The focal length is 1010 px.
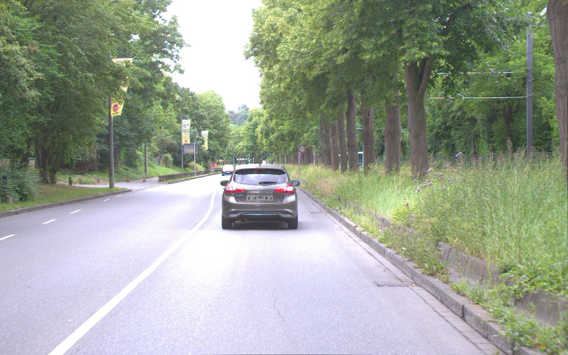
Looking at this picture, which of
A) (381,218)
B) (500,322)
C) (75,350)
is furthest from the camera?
(381,218)

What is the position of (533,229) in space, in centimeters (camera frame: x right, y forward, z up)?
(262, 1054, -58)

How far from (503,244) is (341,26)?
919 inches

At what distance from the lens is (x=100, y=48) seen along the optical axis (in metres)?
45.2

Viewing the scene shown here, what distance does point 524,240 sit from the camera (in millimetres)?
10070

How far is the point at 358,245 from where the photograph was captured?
1944cm

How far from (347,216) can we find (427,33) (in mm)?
5341

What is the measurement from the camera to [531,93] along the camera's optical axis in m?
76.3

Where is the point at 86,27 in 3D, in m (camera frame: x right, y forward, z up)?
(-8.21, 42.53, 6.08)

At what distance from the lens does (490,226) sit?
12323 millimetres

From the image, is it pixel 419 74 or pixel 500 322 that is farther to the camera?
pixel 419 74

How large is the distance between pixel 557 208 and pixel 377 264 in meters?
4.88

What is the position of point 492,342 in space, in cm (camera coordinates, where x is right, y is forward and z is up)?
(183, 880, -145)

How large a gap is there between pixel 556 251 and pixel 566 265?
1.67 feet

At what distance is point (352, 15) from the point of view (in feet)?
96.4

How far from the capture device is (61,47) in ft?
131

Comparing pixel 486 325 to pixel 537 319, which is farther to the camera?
pixel 486 325

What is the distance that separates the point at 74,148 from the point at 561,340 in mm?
54244

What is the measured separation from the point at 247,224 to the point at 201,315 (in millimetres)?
12503

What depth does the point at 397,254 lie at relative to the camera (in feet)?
52.2

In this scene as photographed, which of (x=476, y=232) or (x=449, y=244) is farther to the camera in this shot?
(x=449, y=244)

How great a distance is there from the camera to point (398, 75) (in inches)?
1272

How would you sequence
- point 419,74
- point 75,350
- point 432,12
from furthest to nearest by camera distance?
point 419,74 → point 432,12 → point 75,350
